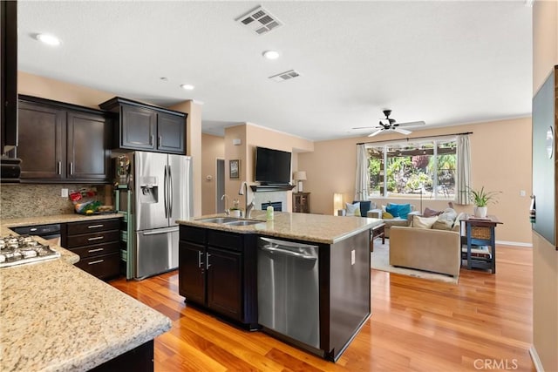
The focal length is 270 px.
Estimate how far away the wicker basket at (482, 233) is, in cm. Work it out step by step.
Opposite edges: (471, 232), (490, 233)
Actual size ≈ 28.9 cm
Size in pixels = √((490 − 471)² + (233 − 232)²) = 19 px
Distance from the camera = focal length × actual size ÷ size in pixels = 270 × 28.9 ÷ 19 = 410.7 cm
